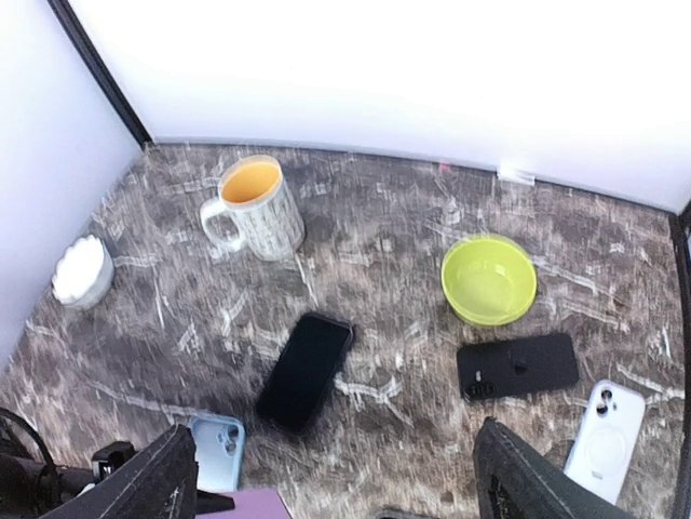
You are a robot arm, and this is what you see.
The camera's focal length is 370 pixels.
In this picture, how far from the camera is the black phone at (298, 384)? ~42 cm
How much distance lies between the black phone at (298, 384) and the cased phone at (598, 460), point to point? ~36 cm
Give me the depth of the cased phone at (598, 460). ~29 cm
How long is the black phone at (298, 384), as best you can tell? ~14 cm
